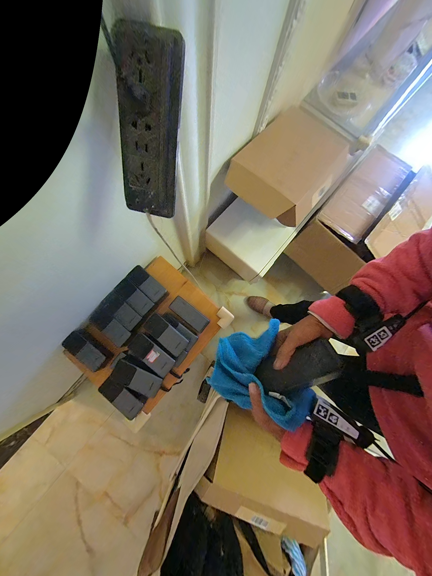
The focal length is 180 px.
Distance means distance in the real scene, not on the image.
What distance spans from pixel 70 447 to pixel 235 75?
1.680 meters

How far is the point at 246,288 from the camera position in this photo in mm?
1100

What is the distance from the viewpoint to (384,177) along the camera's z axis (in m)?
0.885

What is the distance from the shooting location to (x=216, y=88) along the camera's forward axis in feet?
1.899

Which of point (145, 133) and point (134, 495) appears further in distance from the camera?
point (134, 495)

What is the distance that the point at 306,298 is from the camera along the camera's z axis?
3.672 ft

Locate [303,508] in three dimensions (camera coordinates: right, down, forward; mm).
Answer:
(244, 617, 516)

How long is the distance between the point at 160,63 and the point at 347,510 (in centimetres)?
57.0

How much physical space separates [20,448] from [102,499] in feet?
1.815

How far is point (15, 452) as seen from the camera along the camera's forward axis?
3.329ft

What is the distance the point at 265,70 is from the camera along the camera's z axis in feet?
1.569

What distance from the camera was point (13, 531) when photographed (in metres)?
0.865

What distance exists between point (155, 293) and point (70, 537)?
126.8 centimetres

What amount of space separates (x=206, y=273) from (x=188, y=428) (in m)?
0.824

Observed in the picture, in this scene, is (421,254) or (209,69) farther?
(209,69)

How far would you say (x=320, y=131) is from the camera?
2.061ft

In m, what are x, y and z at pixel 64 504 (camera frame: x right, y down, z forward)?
(-0.726, 1.035, 0.879)

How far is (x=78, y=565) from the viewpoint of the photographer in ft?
2.765

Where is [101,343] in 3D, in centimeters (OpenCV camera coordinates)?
(-34.9, 16.9, 56.1)

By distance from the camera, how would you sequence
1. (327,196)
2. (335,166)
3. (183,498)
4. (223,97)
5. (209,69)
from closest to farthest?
(209,69) → (183,498) → (223,97) → (335,166) → (327,196)

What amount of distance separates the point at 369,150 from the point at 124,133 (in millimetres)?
1154

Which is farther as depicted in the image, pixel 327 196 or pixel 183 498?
pixel 327 196

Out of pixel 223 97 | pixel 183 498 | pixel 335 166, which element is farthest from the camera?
pixel 335 166
